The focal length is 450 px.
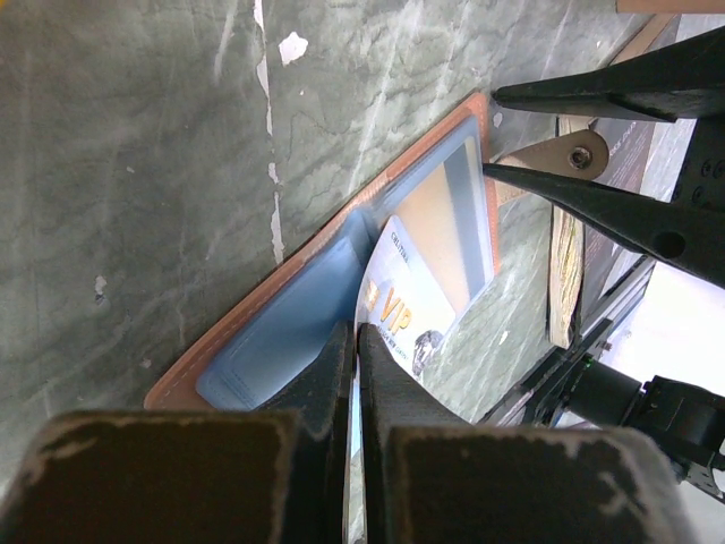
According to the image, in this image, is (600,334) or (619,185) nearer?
(619,185)

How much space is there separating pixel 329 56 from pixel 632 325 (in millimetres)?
754

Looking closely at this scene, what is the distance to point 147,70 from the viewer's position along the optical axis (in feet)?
0.294

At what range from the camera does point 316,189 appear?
0.439ft

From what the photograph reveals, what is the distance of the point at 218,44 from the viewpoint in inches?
3.84

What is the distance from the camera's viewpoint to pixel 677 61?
5.11 inches

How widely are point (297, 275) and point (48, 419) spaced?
72 millimetres

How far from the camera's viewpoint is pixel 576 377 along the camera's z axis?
0.457 m

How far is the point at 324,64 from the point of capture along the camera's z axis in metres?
0.119

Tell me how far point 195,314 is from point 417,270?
9.0cm

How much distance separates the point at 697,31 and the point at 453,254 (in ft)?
1.123

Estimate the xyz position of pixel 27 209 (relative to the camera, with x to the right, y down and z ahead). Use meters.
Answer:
(-0.064, -0.013, 0.084)

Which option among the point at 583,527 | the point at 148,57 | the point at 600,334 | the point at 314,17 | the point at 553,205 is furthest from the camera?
the point at 600,334

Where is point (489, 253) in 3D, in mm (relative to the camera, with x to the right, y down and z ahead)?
(65, -11, 223)

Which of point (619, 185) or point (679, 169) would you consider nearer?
point (619, 185)

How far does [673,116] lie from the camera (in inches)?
6.61

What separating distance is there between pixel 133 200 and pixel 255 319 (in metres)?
0.049

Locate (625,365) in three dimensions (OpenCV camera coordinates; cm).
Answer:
(45.0, 15.4, 74.7)

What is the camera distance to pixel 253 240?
12.4cm

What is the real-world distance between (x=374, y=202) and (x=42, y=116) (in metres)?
0.094

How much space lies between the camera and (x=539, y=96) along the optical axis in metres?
0.162

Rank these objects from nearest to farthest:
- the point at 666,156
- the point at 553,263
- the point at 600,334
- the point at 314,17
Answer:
the point at 314,17
the point at 553,263
the point at 666,156
the point at 600,334
